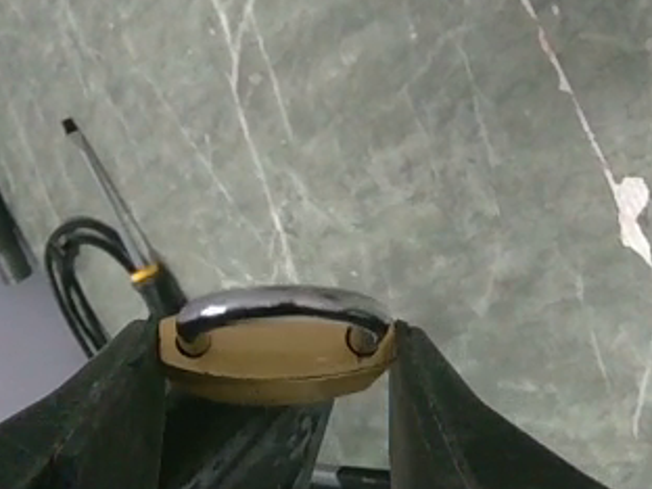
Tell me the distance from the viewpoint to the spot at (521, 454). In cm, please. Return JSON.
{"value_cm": 9}
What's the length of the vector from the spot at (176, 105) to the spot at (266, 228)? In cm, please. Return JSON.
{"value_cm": 8}
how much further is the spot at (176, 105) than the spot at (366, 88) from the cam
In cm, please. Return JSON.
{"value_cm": 9}
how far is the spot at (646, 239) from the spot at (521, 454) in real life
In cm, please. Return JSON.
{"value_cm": 23}
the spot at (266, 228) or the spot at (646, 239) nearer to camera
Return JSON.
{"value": "spot at (646, 239)"}
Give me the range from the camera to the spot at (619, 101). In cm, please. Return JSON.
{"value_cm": 28}
